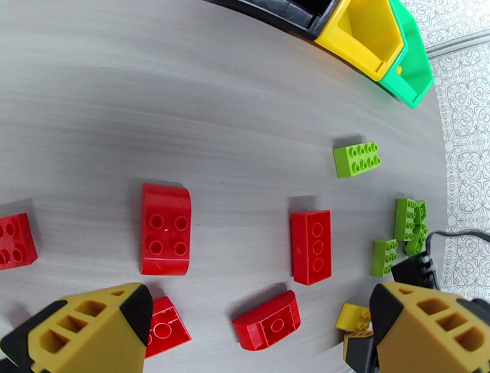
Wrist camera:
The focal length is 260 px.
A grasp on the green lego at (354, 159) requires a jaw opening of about 3.0 cm.
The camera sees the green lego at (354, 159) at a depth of 26.3 cm.
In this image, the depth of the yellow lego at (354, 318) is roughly 25.4 cm.
